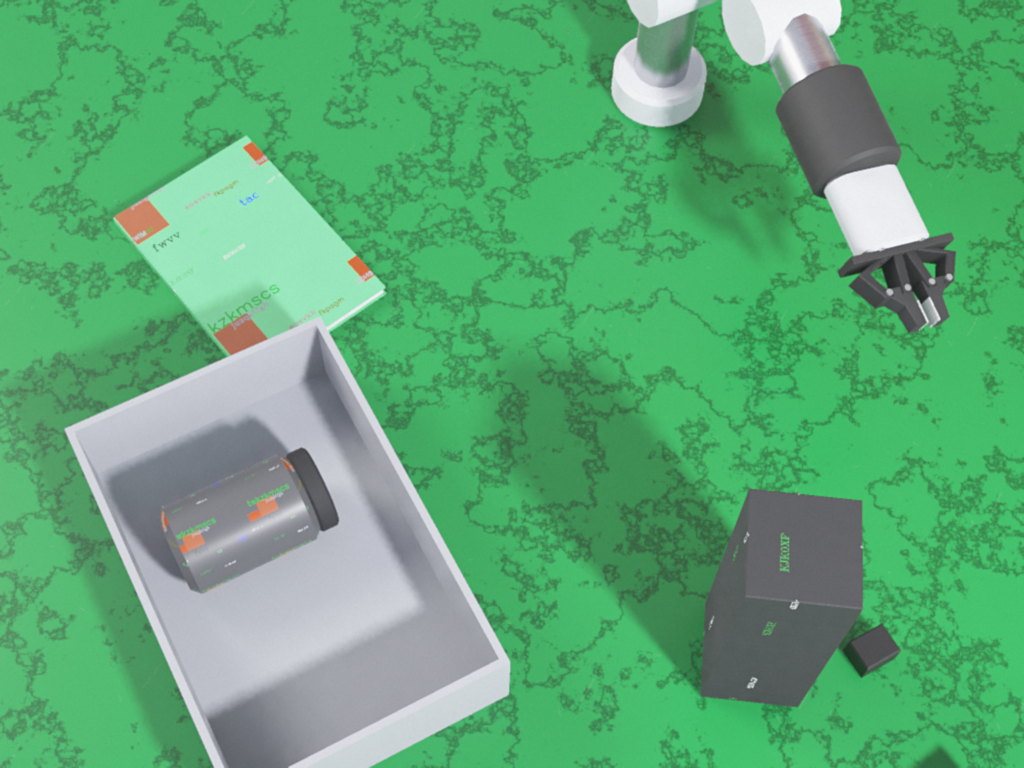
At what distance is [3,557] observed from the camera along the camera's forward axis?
3.625 feet

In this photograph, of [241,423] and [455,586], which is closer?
[455,586]

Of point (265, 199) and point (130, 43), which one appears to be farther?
point (130, 43)

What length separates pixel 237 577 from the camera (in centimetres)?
109.7

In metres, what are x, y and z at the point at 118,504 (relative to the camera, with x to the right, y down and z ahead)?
(-0.294, 0.090, 1.123)

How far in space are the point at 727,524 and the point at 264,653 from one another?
0.353 meters

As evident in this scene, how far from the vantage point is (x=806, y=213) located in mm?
1259

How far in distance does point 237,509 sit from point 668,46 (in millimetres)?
516

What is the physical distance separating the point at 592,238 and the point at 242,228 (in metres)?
0.288

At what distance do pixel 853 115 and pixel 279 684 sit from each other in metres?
0.571

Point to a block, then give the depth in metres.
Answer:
(871,650), 1.059 metres

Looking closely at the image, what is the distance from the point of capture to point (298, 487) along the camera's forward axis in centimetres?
106.0

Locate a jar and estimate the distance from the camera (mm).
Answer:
(248, 519), 1049 mm

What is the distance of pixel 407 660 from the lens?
1.070 metres

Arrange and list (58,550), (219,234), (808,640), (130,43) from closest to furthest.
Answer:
1. (808,640)
2. (58,550)
3. (219,234)
4. (130,43)

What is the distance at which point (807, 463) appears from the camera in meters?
1.151

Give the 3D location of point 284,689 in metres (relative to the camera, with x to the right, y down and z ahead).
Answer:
(-0.160, 0.215, 1.059)

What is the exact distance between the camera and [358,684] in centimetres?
106.1

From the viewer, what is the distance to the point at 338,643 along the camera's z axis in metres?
1.075
